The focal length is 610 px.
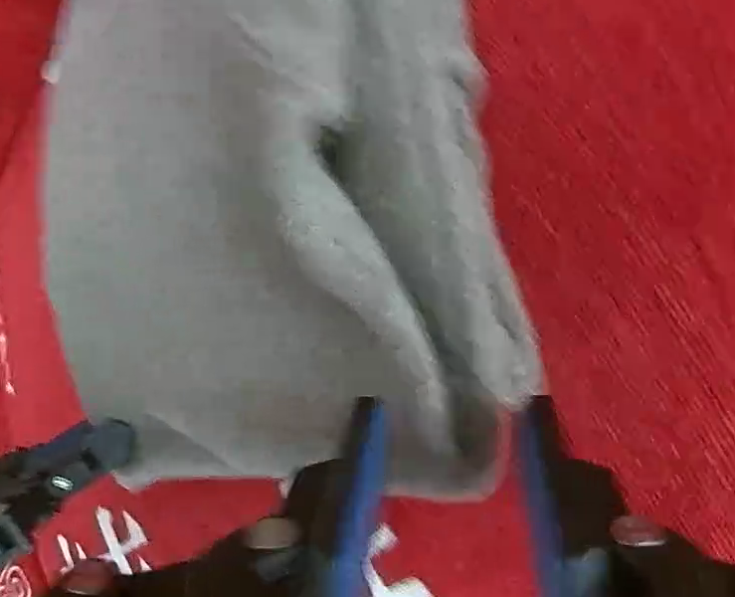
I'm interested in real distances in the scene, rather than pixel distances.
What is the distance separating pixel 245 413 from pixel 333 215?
0.083 meters

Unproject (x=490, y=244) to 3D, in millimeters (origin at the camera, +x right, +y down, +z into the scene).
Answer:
(32, -14, 157)

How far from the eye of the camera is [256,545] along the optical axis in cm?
7.9

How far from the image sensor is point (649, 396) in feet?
0.466

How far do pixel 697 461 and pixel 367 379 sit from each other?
9.2 centimetres

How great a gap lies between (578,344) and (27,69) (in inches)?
18.36

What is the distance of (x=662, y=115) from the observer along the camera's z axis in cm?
13.7

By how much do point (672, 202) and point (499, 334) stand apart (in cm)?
5.5

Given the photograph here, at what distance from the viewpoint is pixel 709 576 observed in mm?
63

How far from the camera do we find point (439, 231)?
157mm

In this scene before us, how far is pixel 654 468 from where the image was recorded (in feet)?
0.468

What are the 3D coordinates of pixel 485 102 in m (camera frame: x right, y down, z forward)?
(0.033, -0.056, 0.169)

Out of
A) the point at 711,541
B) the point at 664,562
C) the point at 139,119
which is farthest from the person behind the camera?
the point at 139,119

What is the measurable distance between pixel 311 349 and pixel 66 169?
16.0cm

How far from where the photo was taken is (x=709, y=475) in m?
0.134

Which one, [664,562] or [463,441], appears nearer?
[664,562]

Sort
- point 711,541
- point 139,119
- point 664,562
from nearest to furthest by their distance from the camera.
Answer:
point 664,562 → point 711,541 → point 139,119

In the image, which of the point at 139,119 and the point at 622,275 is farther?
the point at 139,119

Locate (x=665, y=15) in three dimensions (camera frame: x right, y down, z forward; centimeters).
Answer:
(7.7, -7.5, 13.5)

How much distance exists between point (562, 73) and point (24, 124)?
47.7 centimetres

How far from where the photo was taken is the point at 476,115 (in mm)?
169

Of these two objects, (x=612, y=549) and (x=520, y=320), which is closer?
(x=612, y=549)

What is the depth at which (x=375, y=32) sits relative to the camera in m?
0.167
